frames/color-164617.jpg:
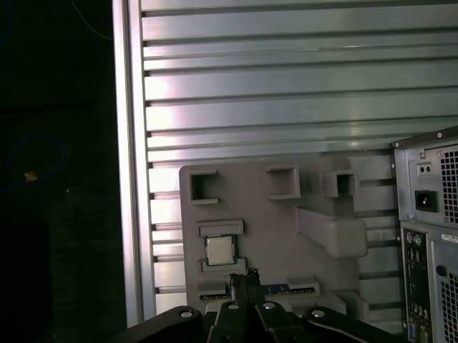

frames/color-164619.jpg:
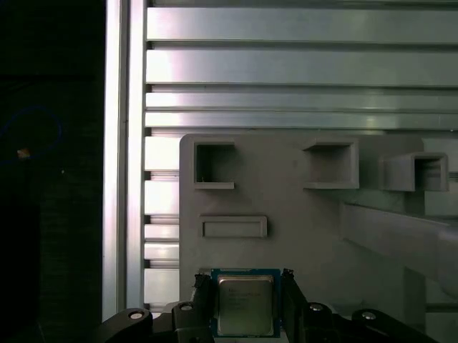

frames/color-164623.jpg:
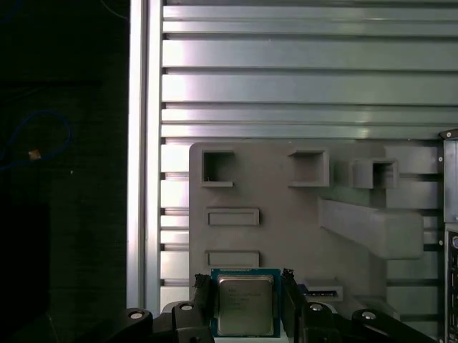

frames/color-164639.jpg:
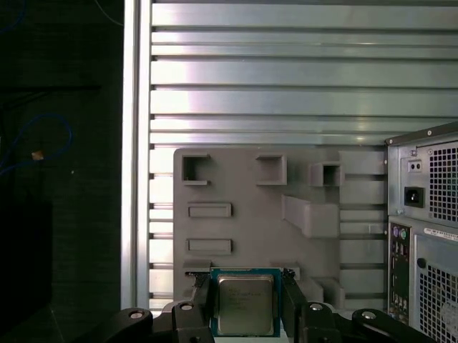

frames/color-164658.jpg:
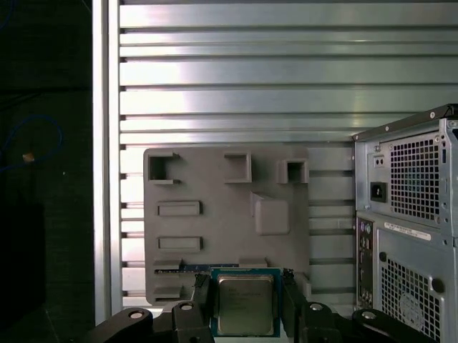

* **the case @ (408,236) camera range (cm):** 26
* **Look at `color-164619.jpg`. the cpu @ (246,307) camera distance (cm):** 15
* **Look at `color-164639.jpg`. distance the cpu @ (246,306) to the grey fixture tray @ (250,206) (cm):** 23
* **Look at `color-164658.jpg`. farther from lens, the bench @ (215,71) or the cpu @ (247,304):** bench
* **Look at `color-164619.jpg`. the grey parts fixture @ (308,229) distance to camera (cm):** 25
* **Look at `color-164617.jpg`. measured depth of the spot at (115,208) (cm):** 122
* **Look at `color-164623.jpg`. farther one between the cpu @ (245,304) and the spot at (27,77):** spot at (27,77)
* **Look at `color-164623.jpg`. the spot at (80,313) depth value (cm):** 116
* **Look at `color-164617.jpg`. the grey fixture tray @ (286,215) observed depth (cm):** 36
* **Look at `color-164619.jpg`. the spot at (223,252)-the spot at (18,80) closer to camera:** spot at (223,252)
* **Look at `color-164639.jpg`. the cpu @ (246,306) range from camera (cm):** 14
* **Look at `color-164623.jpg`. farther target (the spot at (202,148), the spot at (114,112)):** spot at (114,112)
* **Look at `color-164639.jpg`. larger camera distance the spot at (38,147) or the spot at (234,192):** spot at (38,147)
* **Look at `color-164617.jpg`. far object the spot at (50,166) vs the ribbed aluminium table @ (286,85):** spot at (50,166)
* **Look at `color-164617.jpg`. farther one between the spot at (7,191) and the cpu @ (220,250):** spot at (7,191)
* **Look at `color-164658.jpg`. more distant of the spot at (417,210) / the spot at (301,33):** spot at (301,33)
